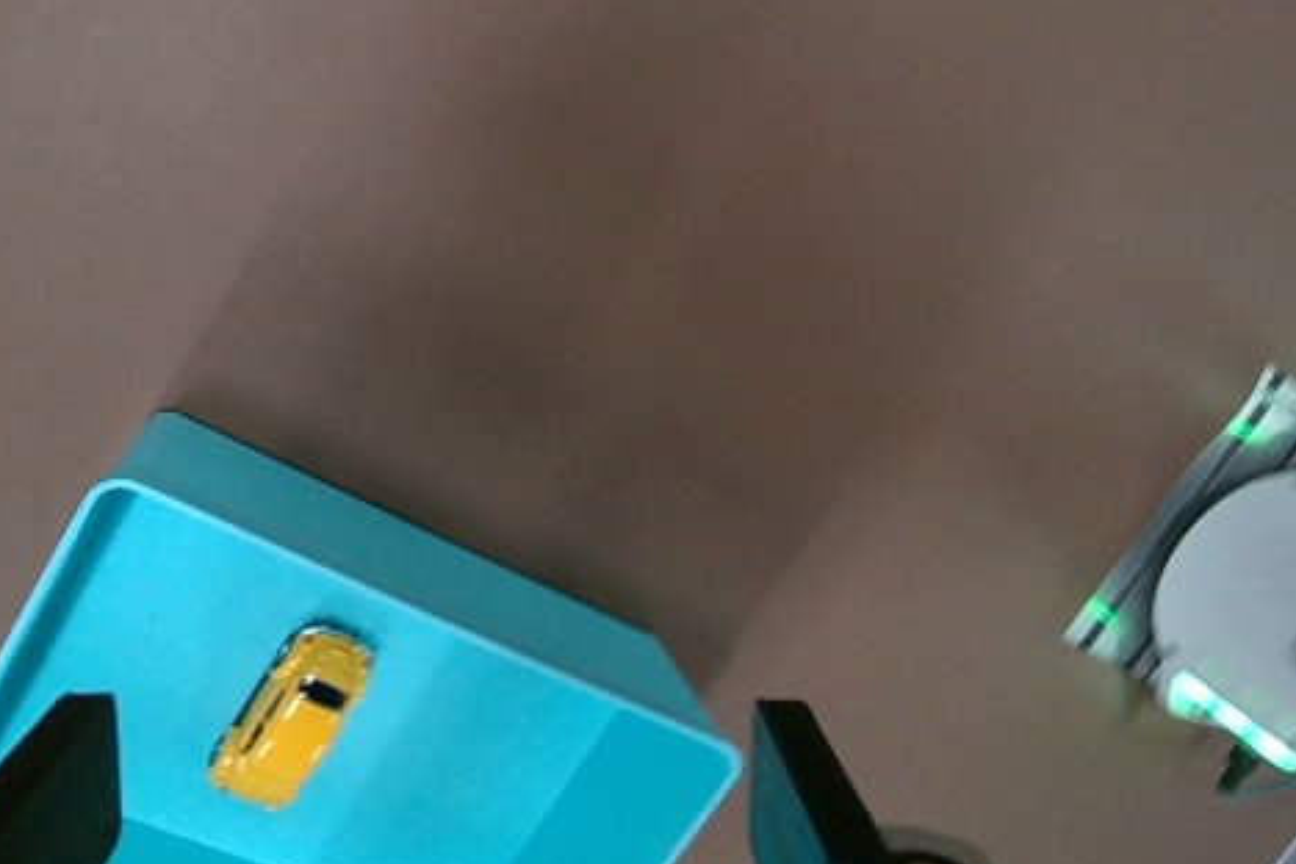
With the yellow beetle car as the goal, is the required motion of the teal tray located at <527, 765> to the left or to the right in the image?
left
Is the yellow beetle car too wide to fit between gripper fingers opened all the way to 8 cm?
Nope.
